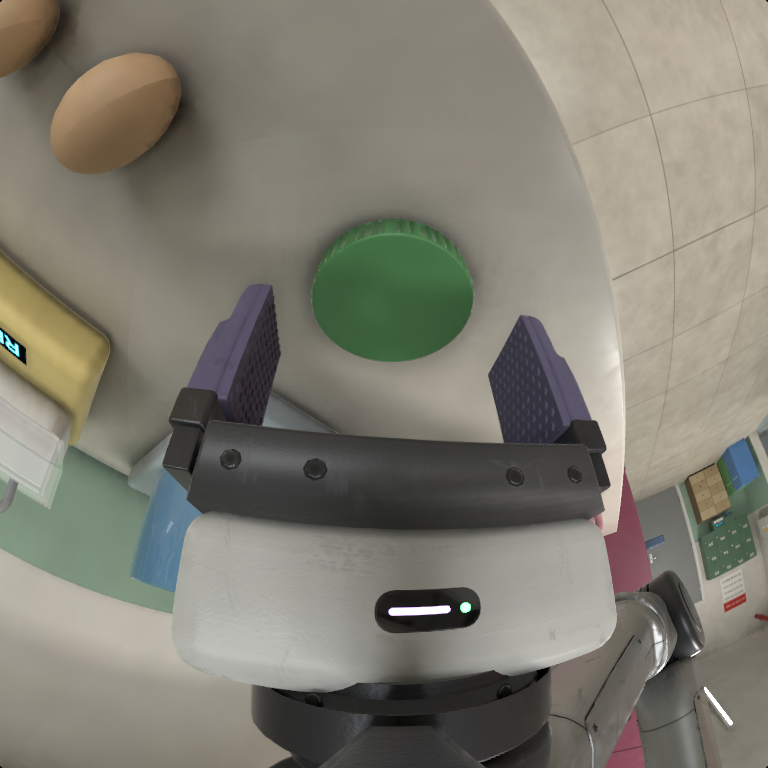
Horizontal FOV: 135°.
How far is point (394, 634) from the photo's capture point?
4.4 cm

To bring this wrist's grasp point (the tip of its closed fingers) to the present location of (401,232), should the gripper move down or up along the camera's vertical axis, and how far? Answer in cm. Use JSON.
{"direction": "up", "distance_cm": 3.6}

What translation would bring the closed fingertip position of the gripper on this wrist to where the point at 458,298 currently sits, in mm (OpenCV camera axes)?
(28, -16, 5)

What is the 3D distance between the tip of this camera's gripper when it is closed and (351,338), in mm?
31

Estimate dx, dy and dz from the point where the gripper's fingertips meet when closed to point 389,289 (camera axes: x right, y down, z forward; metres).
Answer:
(-0.002, -0.019, 0.002)

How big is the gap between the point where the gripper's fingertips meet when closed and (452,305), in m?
0.030

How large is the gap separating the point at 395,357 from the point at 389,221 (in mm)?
68

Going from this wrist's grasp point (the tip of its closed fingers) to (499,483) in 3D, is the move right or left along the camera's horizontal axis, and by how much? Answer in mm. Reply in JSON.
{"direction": "right", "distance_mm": 21}

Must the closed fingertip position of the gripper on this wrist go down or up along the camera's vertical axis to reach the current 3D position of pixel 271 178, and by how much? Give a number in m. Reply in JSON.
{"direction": "up", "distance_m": 0.060}

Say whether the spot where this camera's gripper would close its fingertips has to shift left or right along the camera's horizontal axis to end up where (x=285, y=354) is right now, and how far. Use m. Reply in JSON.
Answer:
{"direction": "left", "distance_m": 0.061}

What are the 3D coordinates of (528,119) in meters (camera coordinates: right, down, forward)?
(0.053, -0.097, 0.084)

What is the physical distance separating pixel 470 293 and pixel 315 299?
2.61 inches

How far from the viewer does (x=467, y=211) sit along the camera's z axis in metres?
0.117

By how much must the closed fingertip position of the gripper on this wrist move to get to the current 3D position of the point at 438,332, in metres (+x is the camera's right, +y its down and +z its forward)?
(0.021, -0.004, 0.021)

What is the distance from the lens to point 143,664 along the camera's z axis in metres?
0.252

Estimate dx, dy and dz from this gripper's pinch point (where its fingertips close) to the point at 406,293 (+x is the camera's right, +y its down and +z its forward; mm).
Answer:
(5, -18, 3)

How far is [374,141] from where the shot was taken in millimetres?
95

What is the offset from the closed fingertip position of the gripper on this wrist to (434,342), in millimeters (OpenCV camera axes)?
(20, 0, 26)

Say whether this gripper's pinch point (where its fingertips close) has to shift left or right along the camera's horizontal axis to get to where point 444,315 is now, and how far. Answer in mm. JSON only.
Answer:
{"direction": "right", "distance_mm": 23}
